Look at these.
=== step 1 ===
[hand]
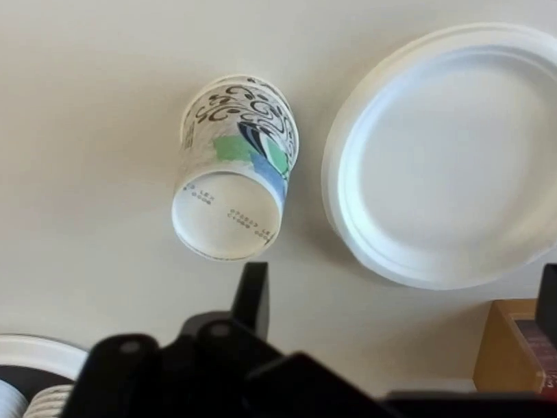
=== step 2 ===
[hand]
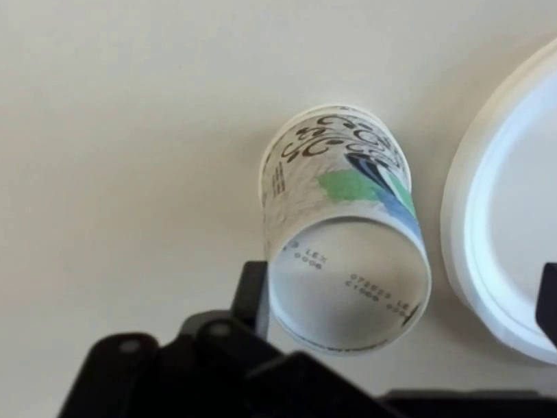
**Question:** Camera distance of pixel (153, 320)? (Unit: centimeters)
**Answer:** about 34.4 cm

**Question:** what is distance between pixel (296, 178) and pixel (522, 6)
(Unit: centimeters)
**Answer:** about 16.3 cm

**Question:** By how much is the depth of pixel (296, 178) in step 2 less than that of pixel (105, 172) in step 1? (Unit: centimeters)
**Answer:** 19.0 cm

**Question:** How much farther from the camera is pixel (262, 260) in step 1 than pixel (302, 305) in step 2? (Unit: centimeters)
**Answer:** 26.7 cm

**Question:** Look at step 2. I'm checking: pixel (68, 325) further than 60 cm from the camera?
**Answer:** no

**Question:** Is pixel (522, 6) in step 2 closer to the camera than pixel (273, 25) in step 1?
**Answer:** yes

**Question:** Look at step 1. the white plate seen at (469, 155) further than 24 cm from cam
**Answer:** yes

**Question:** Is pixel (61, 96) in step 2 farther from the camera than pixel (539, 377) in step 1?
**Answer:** no

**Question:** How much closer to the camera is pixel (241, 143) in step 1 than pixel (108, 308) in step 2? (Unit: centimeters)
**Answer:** 4.9 cm

